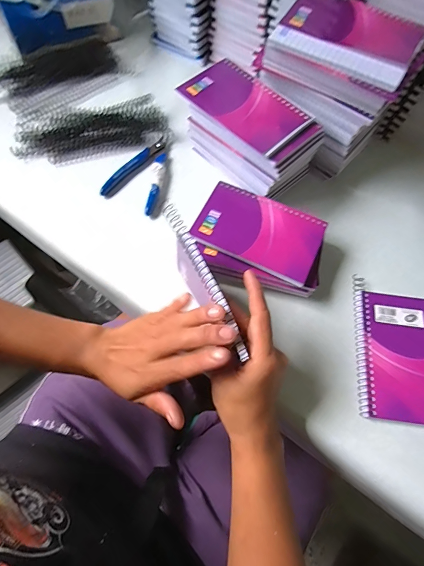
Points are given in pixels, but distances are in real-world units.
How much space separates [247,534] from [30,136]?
1.658 ft

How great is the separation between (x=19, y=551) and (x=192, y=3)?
23.49 inches

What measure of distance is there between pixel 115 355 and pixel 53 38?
0.498 metres

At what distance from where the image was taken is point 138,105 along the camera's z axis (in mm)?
473

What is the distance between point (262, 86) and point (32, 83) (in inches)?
13.34

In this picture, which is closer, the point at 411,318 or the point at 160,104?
the point at 411,318

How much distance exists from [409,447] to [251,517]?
15.7cm

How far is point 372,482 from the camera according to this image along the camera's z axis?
12.18 inches

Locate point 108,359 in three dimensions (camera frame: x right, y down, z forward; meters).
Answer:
(-0.095, 0.070, 0.319)

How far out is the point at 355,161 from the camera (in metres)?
0.457

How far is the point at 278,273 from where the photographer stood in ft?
1.150

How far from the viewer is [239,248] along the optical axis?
0.358 meters

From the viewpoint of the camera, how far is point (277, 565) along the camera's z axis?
256 mm

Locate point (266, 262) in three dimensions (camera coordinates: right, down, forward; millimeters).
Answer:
(55, -21, 354)

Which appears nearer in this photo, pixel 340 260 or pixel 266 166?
pixel 266 166

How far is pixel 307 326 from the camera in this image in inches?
14.37

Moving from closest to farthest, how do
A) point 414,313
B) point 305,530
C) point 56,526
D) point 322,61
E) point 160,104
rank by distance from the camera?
point 56,526 → point 322,61 → point 414,313 → point 305,530 → point 160,104

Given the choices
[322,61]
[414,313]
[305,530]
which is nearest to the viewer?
[322,61]

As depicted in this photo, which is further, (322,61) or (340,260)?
(340,260)

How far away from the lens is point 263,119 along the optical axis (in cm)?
36.2

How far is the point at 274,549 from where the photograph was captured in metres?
0.261

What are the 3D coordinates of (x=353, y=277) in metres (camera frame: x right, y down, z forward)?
(0.157, -0.007, 0.383)

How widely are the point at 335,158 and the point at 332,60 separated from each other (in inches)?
4.33
